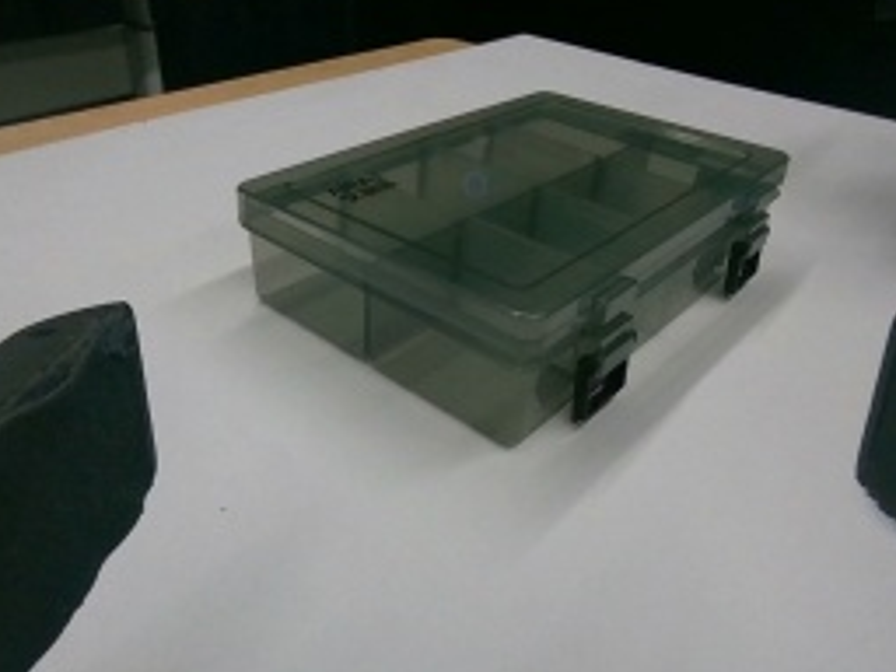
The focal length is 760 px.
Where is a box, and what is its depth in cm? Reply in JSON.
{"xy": [491, 246], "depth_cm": 25.0}
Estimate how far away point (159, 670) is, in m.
0.168
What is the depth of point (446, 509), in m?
0.215
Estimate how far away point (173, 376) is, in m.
0.256
